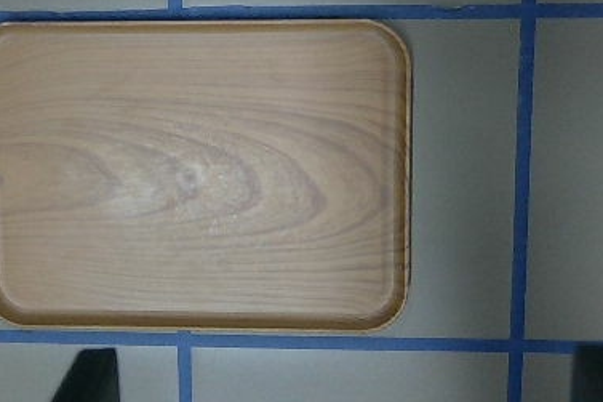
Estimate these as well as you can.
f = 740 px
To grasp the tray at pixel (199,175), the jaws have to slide left.
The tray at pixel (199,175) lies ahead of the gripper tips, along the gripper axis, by 37 cm.
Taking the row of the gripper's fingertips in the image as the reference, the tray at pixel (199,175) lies above it.
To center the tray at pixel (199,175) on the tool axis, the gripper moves 7 cm left and 4 cm down.
